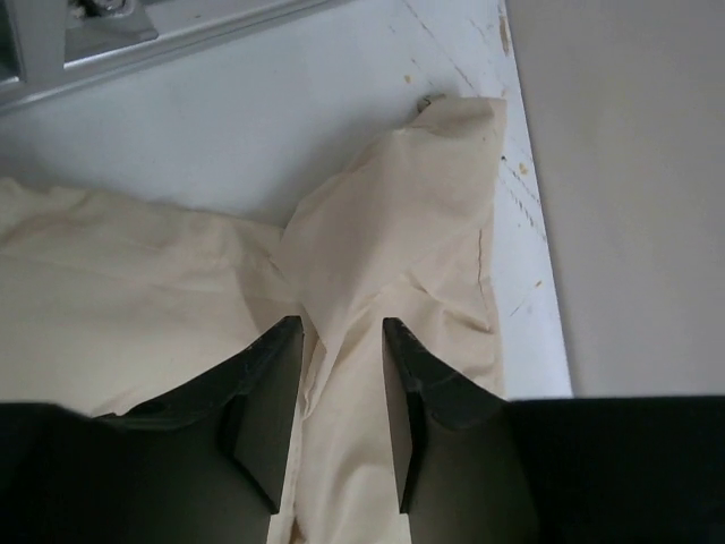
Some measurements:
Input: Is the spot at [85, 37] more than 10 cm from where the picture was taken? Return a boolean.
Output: true
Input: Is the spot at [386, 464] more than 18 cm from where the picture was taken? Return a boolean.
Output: true
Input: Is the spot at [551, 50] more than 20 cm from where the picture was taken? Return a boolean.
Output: true
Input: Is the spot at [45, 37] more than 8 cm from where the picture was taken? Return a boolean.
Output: true
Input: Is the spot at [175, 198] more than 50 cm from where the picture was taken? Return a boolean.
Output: false
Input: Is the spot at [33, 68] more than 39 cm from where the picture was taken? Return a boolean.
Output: false
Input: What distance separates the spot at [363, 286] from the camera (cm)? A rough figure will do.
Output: ~24 cm
